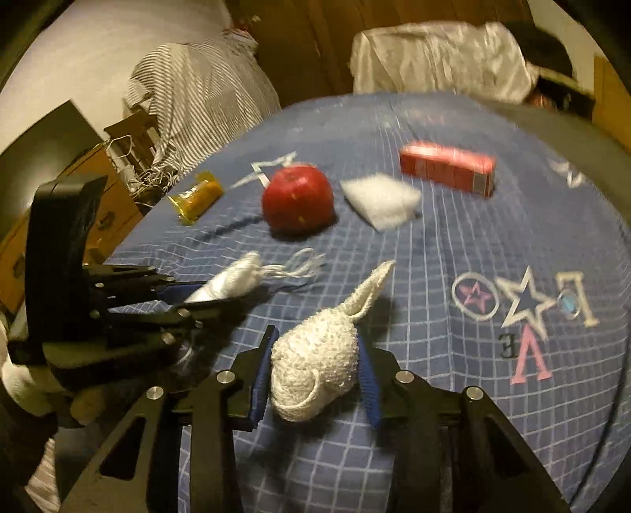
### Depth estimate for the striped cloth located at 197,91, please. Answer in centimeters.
100.7 cm

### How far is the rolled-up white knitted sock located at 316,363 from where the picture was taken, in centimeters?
9.2 cm

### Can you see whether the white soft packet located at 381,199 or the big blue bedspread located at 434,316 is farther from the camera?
The white soft packet

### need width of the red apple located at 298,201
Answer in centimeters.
7.1 cm

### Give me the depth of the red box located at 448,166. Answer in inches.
9.6 in

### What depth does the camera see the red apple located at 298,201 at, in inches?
8.4 in

